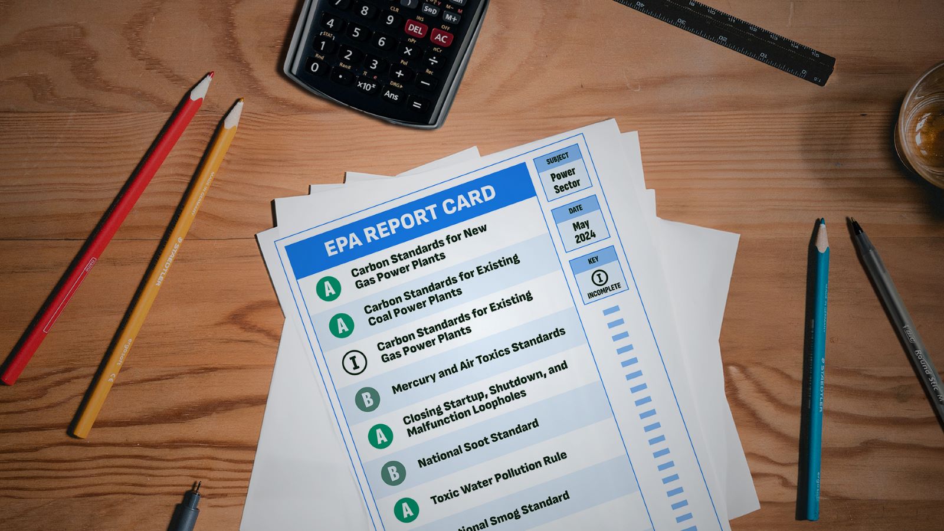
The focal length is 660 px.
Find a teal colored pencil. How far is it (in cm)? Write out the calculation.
Location: (818, 375)
Opposite edges: (812, 517), (823, 219)
Apparent size = sqrt((823 - 812)**2 + (517 - 219)**2) = 298 px
True size ~ 14.1 cm
Distance = focal length * true size / apparent size = 660 * 14.1 / 298 = 31.2 cm
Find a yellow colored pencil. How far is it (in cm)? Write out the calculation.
Location: (157, 271)
Opposite edges: (78, 436), (242, 101)
Apparent size = sqrt((242 - 78)**2 + (436 - 101)**2) = 373 px
True size ~ 17.2 cm
Distance = focal length * true size / apparent size = 660 * 17.2 / 373 = 30.4 cm
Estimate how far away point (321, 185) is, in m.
0.311
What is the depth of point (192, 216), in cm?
30.6
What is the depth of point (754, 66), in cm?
31.9
